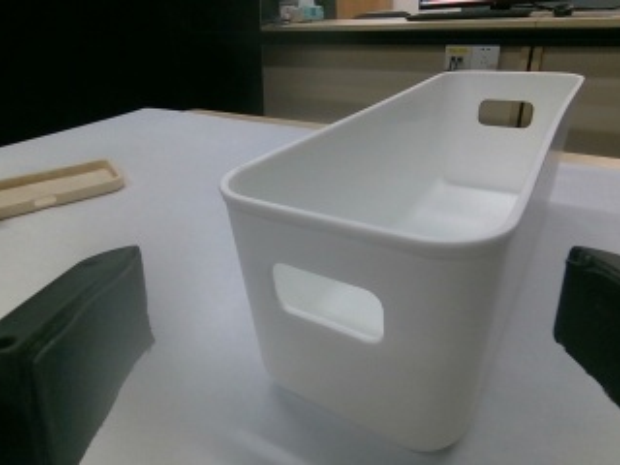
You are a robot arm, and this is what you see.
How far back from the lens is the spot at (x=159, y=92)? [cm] Approx. 165.7 cm.
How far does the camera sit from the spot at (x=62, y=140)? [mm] Approx. 585 mm.
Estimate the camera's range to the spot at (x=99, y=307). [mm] Approx. 71 mm.
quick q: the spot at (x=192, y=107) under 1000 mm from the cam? No.
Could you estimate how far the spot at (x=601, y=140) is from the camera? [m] Approx. 1.312 m.
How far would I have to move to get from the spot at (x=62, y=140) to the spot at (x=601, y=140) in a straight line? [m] Approx. 1.466 m.
